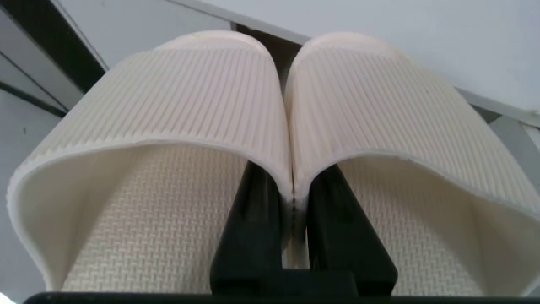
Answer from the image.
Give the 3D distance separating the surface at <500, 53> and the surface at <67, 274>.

44.0 cm

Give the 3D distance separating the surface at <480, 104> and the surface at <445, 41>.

8.5 cm

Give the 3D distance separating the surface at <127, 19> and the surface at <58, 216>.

27.4 cm

